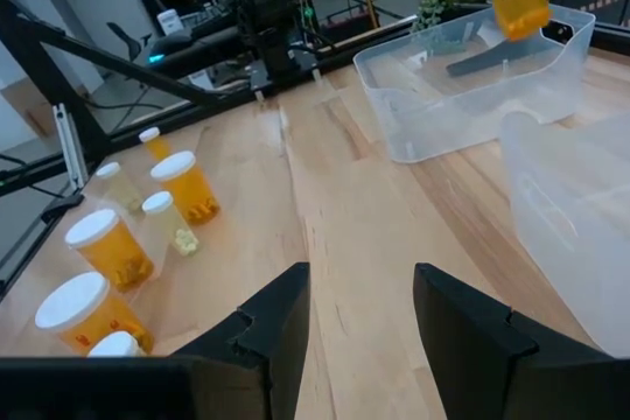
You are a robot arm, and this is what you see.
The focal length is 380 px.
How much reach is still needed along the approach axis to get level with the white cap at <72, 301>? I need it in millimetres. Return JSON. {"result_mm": 109}
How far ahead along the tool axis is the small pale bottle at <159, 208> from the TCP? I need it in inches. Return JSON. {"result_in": 8.3}
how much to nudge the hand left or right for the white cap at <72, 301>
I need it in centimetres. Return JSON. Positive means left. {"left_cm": 17.7}
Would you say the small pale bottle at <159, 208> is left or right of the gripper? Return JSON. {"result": "left"}
